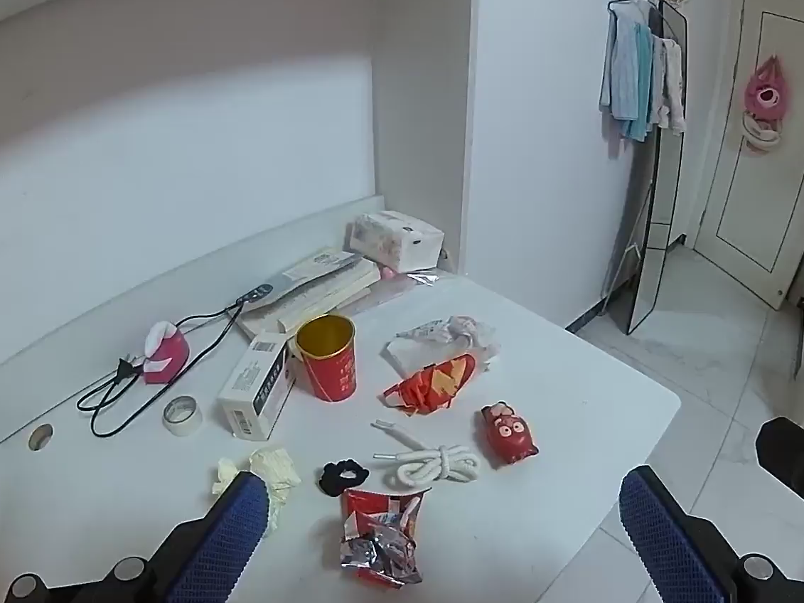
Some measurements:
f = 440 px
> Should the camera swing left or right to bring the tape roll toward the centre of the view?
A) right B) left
B
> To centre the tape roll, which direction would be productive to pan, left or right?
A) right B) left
B
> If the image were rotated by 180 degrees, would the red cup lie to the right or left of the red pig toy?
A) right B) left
A
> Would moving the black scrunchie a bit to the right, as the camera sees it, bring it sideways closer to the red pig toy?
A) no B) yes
B
